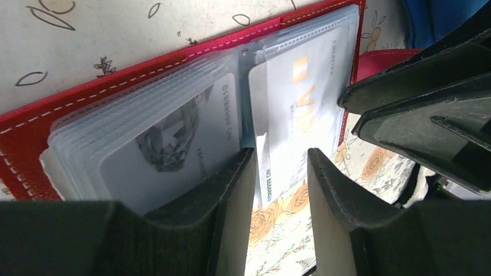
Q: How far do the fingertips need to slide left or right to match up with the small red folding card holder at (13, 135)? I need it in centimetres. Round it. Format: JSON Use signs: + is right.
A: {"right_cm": -7}
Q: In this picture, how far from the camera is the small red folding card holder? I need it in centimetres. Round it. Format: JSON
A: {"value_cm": 8}
